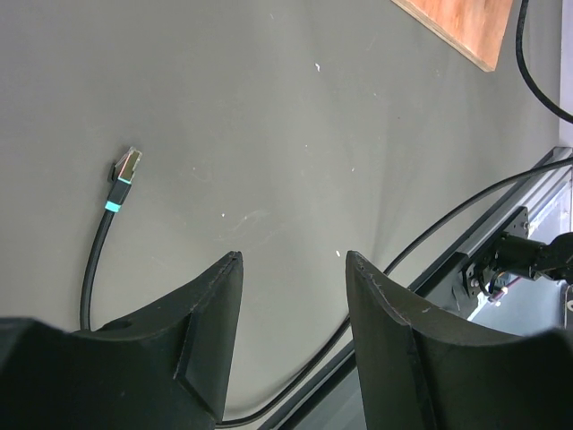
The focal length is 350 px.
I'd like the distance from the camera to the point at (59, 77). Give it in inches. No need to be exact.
8 inches

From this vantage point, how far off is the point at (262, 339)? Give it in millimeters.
339 millimeters

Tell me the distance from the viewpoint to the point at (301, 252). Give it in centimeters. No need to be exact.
34 centimeters

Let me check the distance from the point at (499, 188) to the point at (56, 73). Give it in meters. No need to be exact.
0.58 meters

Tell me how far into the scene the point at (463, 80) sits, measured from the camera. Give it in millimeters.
435 millimeters

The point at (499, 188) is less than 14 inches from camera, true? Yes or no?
no

